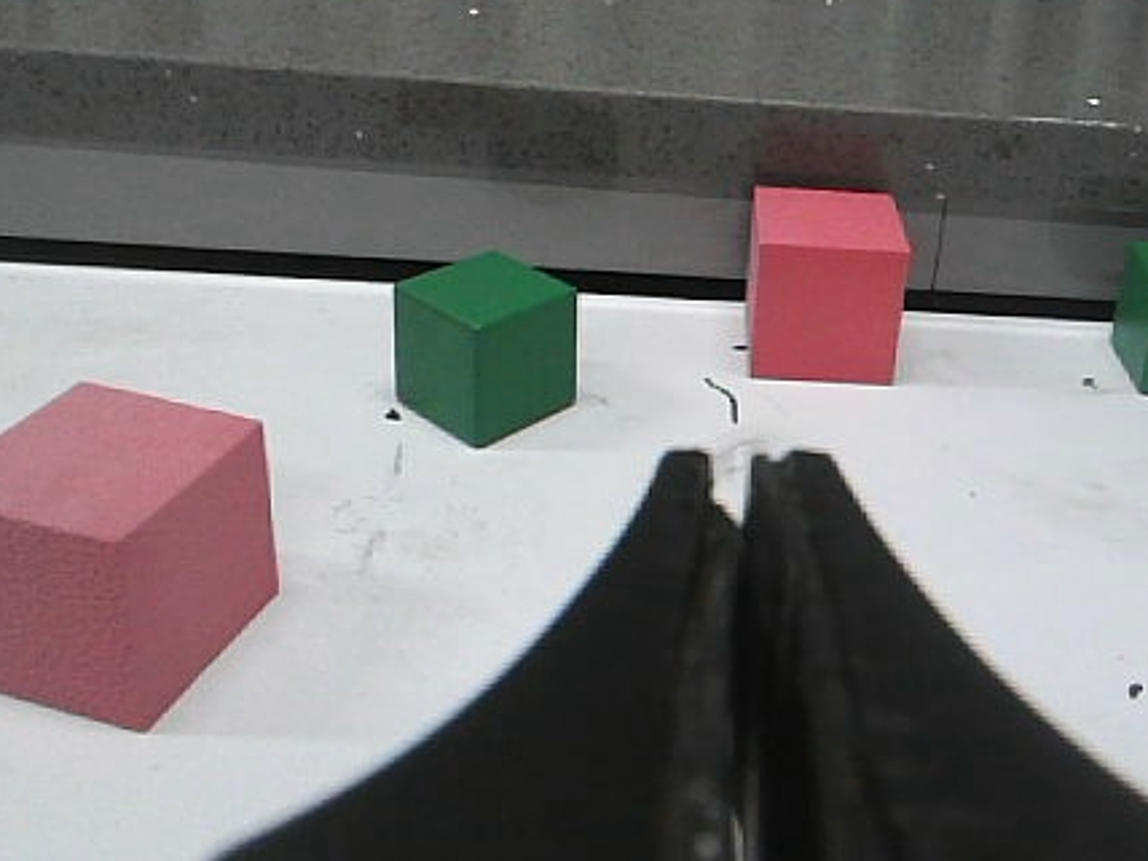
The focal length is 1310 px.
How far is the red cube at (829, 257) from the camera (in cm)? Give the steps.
True span ≈ 8.0 cm
Endpoints: (822, 380), (834, 190)
Span in pixels = √((834 - 822)² + (380 - 190)²) = 190 px
Depth = focal length × true span / span in pixels = 1310 × 8.0 / 190 = 55.2 cm
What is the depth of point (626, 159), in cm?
56.5
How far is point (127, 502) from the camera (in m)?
0.327
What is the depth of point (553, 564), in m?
0.411
